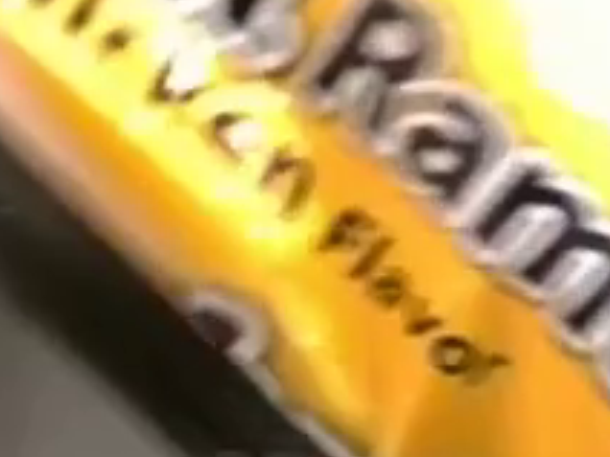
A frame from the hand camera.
**How far is pixel (x=76, y=343) from where the picture was taken?**
16.1 centimetres

**What's the distance from my viewpoint to pixel (x=151, y=288)?**
16.2 centimetres

**Give the 3D distance separating pixel (x=58, y=337) and pixel (x=76, y=343).**
0.3 centimetres

